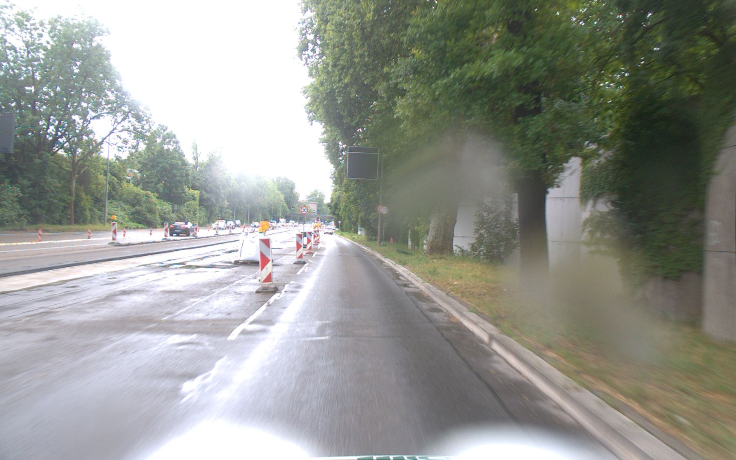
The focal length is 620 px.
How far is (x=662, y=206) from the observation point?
13179 mm

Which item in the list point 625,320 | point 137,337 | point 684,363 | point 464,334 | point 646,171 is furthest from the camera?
point 646,171

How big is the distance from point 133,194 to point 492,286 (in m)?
73.7

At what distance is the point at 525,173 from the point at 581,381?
685 centimetres

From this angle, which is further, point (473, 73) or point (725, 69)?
point (473, 73)

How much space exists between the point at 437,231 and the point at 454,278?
10577mm

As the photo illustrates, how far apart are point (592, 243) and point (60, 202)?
4849cm

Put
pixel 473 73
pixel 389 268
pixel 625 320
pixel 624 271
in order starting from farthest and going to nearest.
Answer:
pixel 389 268, pixel 624 271, pixel 473 73, pixel 625 320

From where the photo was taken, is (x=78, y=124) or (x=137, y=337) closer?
(x=137, y=337)

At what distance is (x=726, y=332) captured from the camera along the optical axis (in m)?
9.25

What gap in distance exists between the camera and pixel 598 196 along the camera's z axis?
17894 millimetres

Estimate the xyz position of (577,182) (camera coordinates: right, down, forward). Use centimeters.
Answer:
(714, -147, 2176)

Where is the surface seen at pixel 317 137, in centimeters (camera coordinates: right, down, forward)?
(-518, -781, 5686)

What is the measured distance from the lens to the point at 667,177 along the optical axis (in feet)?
42.9

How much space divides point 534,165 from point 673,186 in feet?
11.7

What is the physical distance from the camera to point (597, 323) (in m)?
8.84

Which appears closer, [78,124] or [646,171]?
[646,171]

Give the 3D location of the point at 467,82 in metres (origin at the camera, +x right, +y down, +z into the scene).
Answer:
(1.87, -2.75, 12.41)

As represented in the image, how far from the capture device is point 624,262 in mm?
14565

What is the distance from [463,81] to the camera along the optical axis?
40.9ft

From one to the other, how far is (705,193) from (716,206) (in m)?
0.90

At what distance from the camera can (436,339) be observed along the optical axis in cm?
863

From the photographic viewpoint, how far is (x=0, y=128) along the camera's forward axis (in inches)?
1525
